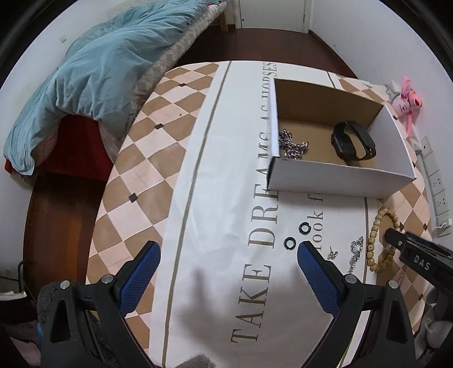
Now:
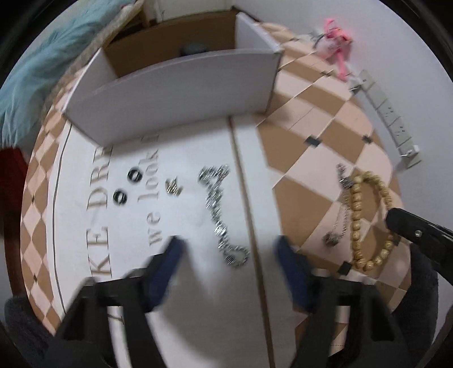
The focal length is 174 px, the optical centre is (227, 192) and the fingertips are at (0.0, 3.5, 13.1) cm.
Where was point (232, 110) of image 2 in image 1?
[368, 195]
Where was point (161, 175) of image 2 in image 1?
[323, 234]
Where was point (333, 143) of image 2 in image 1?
[409, 229]
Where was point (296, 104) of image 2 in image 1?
[397, 196]
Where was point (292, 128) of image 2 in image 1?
[393, 215]
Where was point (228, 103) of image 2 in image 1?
[368, 192]
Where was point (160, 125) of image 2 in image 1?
[323, 191]
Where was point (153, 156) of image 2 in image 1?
[318, 216]
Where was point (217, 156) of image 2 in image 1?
[359, 229]
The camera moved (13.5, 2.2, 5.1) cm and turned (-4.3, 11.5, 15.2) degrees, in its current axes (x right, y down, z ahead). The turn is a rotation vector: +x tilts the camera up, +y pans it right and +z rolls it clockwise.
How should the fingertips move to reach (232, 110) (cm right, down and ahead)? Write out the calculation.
Match in image 1: (368, 195)
Lens distortion: too large to triangulate
Depth ≈ 14.7 cm
Right of the camera ≈ 0.4 cm
Down from the camera ≈ -7.5 cm
From the fingertips = (right, down, depth) − fingertips = (0.4, -7.5, 14.7) − (0.0, 3.5, 13.1) = (0.4, -11.0, 1.6) cm
Would closing now pinch that exact spot? no
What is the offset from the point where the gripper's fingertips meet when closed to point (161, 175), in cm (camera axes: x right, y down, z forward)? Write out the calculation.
Match in image 1: (323, 234)
Lens distortion: too large to triangulate
Depth ≈ 13.8 cm
Right of the camera ≈ -5.6 cm
Down from the camera ≈ -1.4 cm
From the fingertips = (right, down, depth) − fingertips = (-5.6, -1.4, 13.8) − (0.0, 3.5, 13.1) = (-5.6, -4.9, 0.7) cm
Would closing now pinch that exact spot? no
